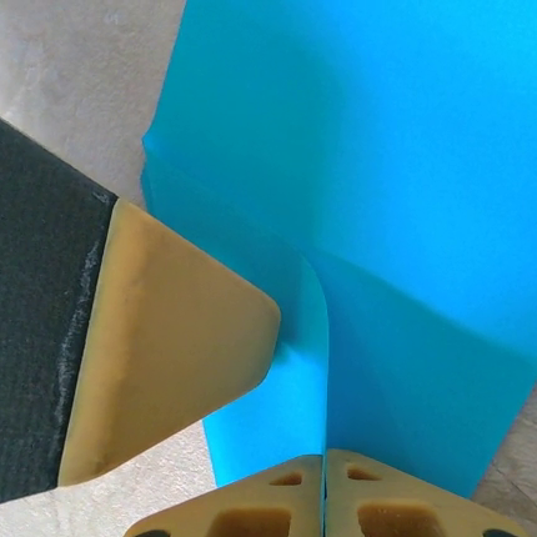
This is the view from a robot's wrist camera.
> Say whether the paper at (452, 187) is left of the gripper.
No.
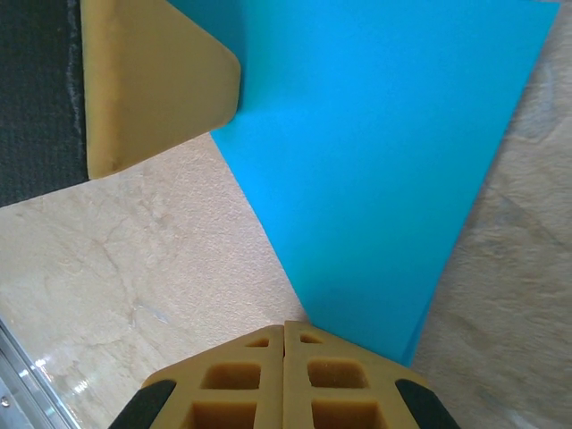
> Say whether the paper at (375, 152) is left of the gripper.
No.
